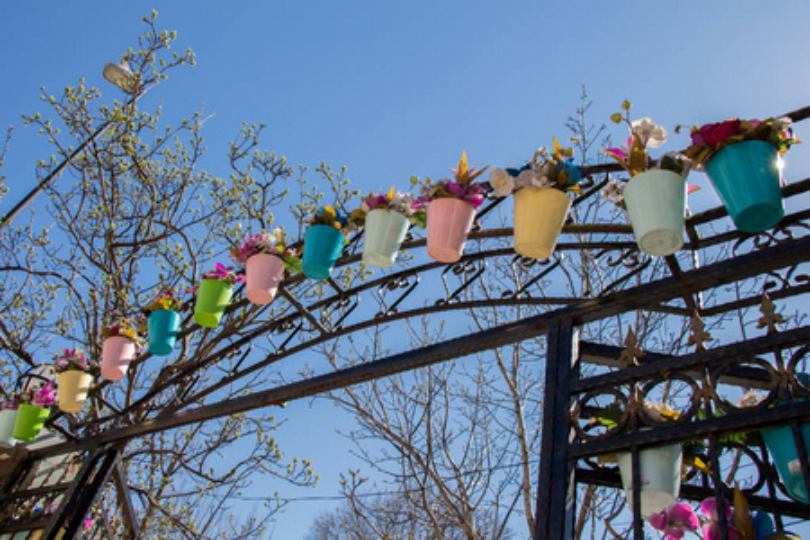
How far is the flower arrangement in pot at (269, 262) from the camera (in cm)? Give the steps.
Endpoints: (247, 237), (270, 303)
Actual size: about 28.5 cm
Apparent size = sqrt((270 - 247)^2 + (303 - 237)^2) = 70 px
Focal length: about 640 px
Distance from the camera = focal length * actual size / apparent size = 640 * 28.5 / 70 = 260.6 cm
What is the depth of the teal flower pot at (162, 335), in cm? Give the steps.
Endpoints: (163, 308), (163, 356)
Actual size: about 21.4 cm
Apparent size = 356 - 308 = 48 px
Distance from the camera = focal length * actual size / apparent size = 640 * 21.4 / 48 = 285.3 cm
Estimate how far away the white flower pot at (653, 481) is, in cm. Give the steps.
Endpoints: (646, 449), (646, 519)
Actual size: about 16.3 cm
Apparent size = 519 - 449 = 70 px
Distance from the camera = focal length * actual size / apparent size = 640 * 16.3 / 70 = 149.0 cm
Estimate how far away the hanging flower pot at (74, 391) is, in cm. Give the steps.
Endpoints: (74, 369), (74, 412)
Actual size: about 21.2 cm
Apparent size = 412 - 369 = 43 px
Distance from the camera = focal length * actual size / apparent size = 640 * 21.2 / 43 = 315.5 cm
